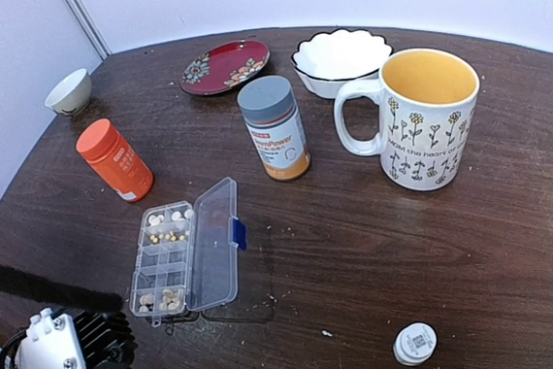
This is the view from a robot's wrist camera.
Q: Using pixel coordinates with the origin at the top-left corner, does the flowered mug at (417, 119) have a larger x value than the grey-capped bottle at (274, 128)?
A: yes
Q: If a person looks straight into the lens, is the grey-capped bottle at (274, 128) on their right side relative to the flowered mug at (417, 119)?
A: yes
Q: Starting from the centre of the picture, which direction leads away from the loose white cap at (416, 343), right or left?
A: left
Q: Sorting by position in the frame with the lowest in the image listed first, which of the flowered mug at (417, 119) or the loose white cap at (416, 343) comes first?
A: the loose white cap
